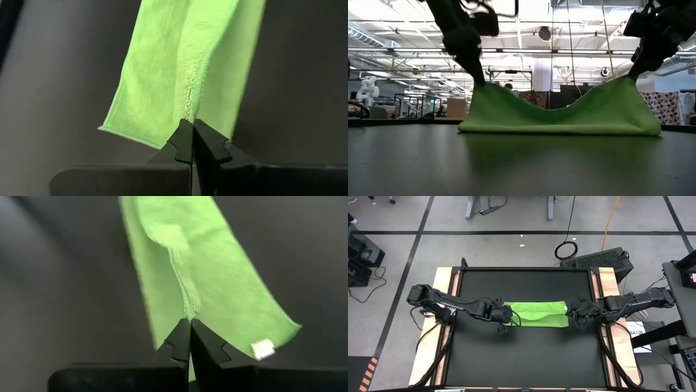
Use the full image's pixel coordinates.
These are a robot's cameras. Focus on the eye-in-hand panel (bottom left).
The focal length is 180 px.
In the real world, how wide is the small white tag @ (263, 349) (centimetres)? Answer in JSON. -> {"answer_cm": 2}
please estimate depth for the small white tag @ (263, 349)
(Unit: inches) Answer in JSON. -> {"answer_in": 8}
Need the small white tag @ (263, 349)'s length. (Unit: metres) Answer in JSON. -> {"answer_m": 0.03}
